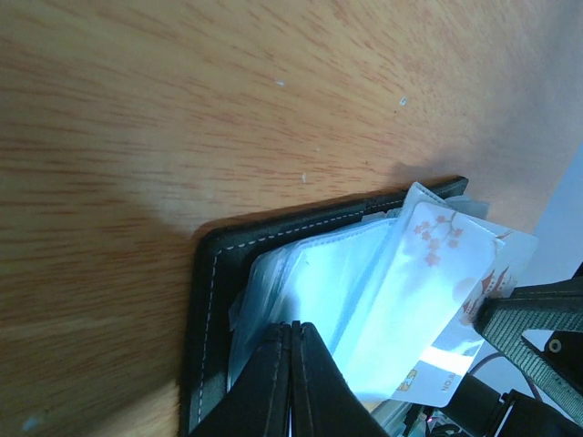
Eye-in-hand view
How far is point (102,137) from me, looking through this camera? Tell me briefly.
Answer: Point (102,137) is at a depth of 50mm.
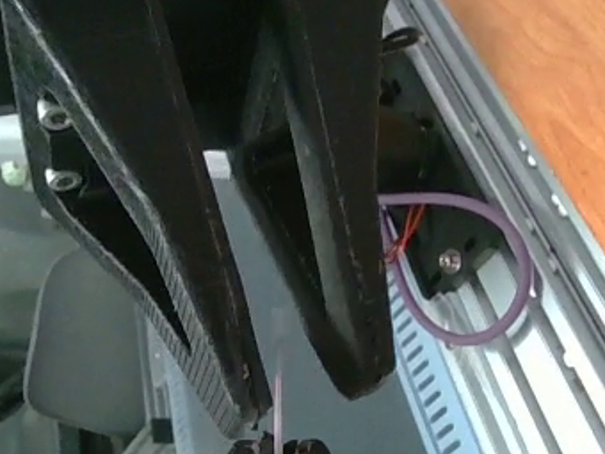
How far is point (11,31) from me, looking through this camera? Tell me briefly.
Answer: Point (11,31) is at a depth of 110mm.
